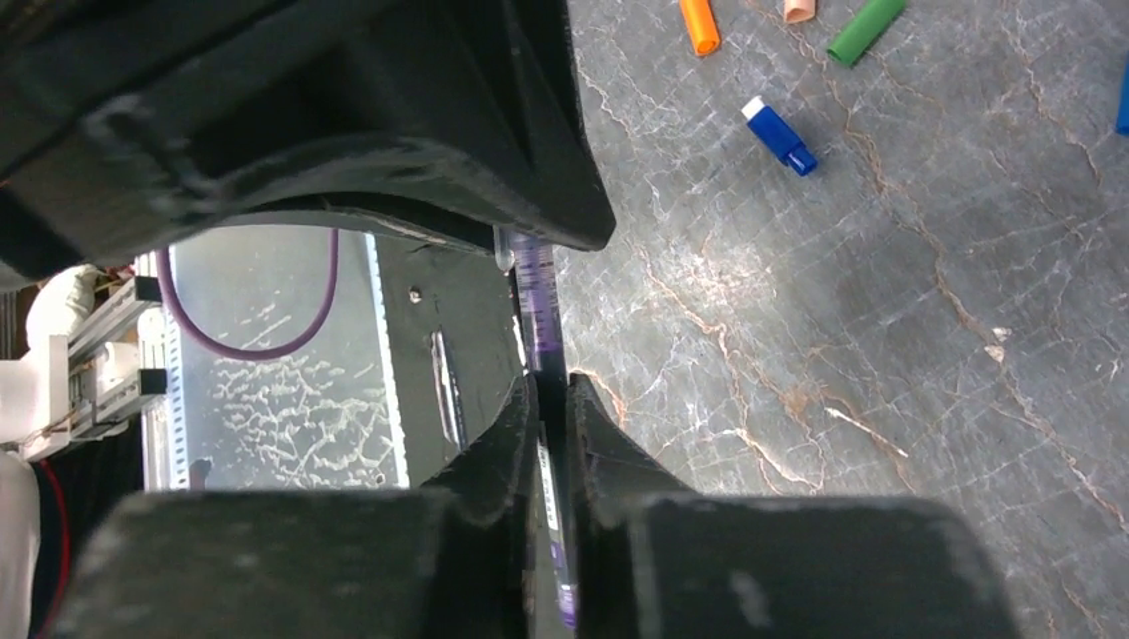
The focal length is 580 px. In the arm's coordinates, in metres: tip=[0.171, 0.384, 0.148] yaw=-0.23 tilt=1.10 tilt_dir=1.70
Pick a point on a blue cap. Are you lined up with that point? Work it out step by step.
Blue cap: at (770, 127)
Where the gripper would land if lowered vertically: (731, 382)
Gap right in the image ≈ 0.026 m
Gap up in the image ≈ 0.109 m
Image right, in the arm's axes = (cos(yaw), sin(yaw)) = (cos(-0.23), sin(-0.23)) = (0.974, -0.228)
Image up, in the arm's axes = (-sin(yaw), cos(yaw)) = (0.228, 0.974)
Move = gap right · image right + gap up · image up = 0.026 · (0.974, -0.228) + 0.109 · (0.228, 0.974) = (0.050, 0.100) m
New position = tip + move = (0.171, 0.384) + (0.050, 0.100) = (0.221, 0.484) m
Length of the move = √(0.050² + 0.100²) = 0.112 m
Lined up (within 0.02 m)? 0.112 ≥ 0.02, so no
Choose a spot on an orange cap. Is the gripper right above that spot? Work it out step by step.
Orange cap: at (703, 43)
Where the gripper would land if lowered vertically: (731, 382)
Gap right in the image ≈ -0.005 m
Gap up in the image ≈ 0.160 m
Image right, in the arm's axes = (cos(yaw), sin(yaw)) = (cos(-0.23), sin(-0.23)) = (0.974, -0.228)
Image up, in the arm's axes = (-sin(yaw), cos(yaw)) = (0.228, 0.974)
Move = gap right · image right + gap up · image up = -0.005 · (0.974, -0.228) + 0.160 · (0.228, 0.974) = (0.032, 0.157) m
New position = tip + move = (0.171, 0.384) + (0.032, 0.157) = (0.203, 0.541) m
Length of the move = √(0.032² + 0.157²) = 0.160 m
Lined up (within 0.02 m)? 0.160 ≥ 0.02, so no
